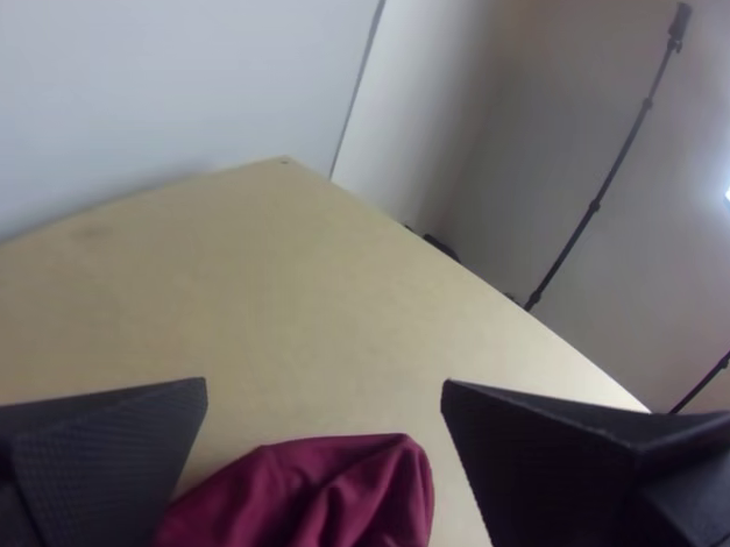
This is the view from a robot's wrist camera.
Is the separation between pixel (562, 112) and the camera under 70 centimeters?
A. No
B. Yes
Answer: A.
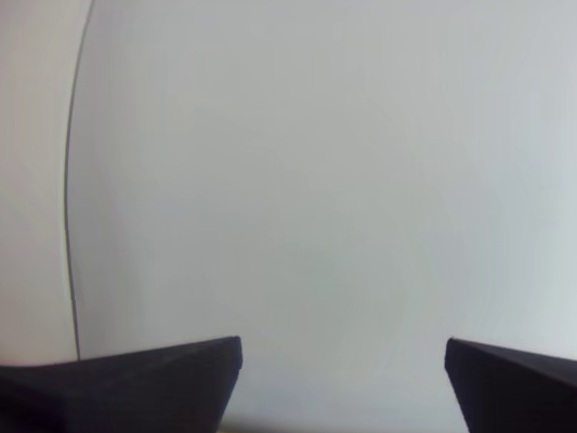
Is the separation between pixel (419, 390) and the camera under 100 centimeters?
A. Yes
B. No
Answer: A.
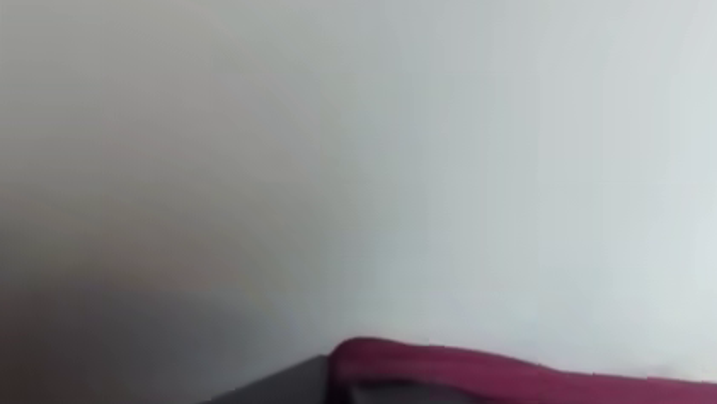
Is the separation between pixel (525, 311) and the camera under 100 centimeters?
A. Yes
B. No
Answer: A.
